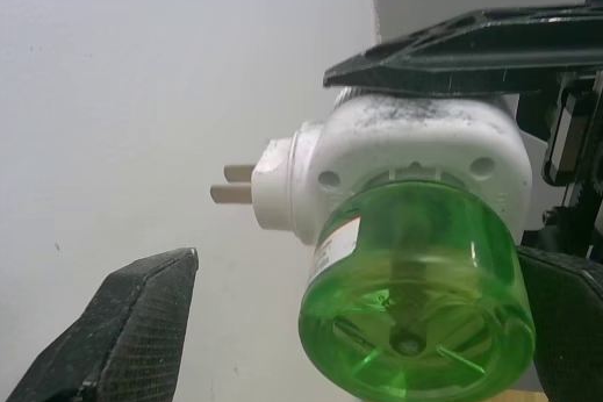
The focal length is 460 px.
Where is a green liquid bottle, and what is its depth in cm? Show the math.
Position in the image: (416, 317)
Edge pixels: (298, 324), (519, 273)
Size in pixels = sqrt((519 - 298)^2 + (324 - 273)^2) = 227 px
True size ≈ 4.1 cm
Depth = focal length * true size / size in pixels = 460 * 4.1 / 227 = 8.3 cm
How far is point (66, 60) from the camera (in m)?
0.217
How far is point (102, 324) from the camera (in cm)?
6.6
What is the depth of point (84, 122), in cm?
22.5
